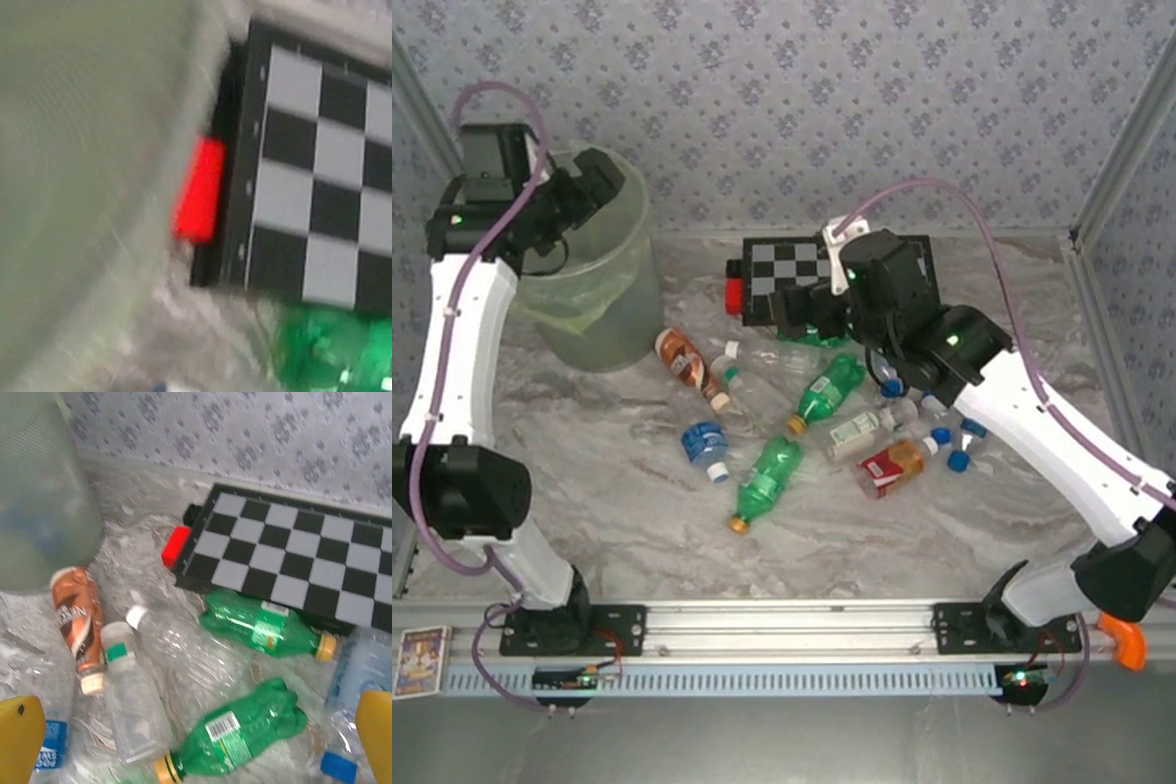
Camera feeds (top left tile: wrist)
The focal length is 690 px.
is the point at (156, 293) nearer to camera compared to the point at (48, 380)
no
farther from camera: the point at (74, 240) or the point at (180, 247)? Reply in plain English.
The point at (180, 247) is the more distant one.
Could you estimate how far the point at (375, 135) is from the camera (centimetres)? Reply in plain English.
Maybe 47.8 cm.
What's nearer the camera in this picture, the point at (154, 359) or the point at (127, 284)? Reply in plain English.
The point at (127, 284) is nearer.
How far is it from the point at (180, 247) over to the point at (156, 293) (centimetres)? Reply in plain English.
About 3.2 cm apart.
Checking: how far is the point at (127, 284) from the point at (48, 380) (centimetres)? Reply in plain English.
I'd say 2.1 cm.
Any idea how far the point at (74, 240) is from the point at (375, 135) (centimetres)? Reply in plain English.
approx 37.1 cm
